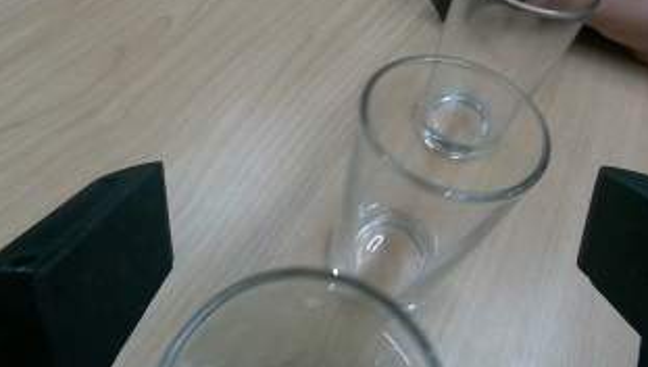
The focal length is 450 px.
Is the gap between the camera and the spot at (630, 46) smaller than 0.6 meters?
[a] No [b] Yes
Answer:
b
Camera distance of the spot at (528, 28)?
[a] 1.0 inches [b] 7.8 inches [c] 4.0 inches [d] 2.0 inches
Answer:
b
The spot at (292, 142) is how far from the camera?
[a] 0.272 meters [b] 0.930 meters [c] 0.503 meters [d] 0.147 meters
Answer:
a
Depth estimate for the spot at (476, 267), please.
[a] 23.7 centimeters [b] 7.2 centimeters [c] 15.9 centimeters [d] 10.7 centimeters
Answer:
a
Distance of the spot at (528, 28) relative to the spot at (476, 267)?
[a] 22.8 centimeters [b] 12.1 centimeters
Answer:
b
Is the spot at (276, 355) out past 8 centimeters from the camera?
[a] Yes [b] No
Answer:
a
